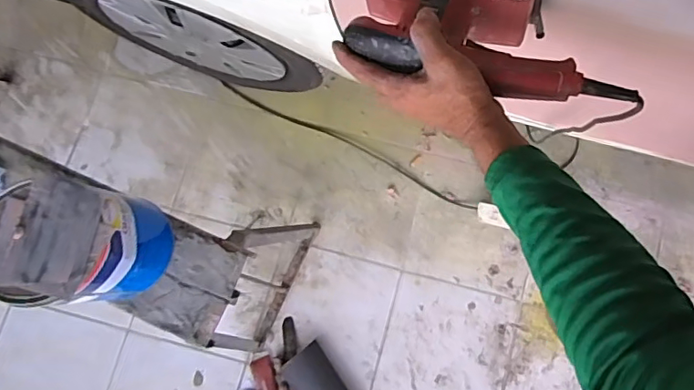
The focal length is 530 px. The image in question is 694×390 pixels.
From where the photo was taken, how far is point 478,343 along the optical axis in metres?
1.329

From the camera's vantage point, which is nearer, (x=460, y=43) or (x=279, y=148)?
(x=460, y=43)

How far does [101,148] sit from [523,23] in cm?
132.0

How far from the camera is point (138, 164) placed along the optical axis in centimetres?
152.0

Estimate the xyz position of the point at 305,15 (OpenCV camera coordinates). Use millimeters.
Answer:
(-58, -261, 768)

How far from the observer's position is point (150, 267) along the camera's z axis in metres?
0.912

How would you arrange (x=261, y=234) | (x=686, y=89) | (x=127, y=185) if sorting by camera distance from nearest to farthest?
(x=686, y=89) < (x=261, y=234) < (x=127, y=185)

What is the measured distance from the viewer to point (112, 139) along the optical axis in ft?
5.064

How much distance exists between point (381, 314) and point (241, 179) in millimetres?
509

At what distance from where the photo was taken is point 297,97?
144.5cm

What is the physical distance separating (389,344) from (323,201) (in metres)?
0.399

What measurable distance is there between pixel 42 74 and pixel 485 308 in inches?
54.58

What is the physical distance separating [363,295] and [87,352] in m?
0.732

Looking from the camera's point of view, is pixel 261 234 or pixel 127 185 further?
pixel 127 185

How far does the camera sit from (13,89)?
1615mm

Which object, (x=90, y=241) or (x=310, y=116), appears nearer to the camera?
(x=90, y=241)

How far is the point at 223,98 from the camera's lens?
149.9 cm

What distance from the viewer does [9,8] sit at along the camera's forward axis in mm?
1732

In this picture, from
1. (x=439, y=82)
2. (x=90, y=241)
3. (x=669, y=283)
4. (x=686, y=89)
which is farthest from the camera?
(x=90, y=241)

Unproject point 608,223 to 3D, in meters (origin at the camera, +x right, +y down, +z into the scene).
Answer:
(0.200, 0.023, 0.386)

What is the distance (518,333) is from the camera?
1.332 meters

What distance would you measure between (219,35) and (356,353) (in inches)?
32.17

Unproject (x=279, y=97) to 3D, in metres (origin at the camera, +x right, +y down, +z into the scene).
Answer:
(-0.176, -0.265, 1.459)
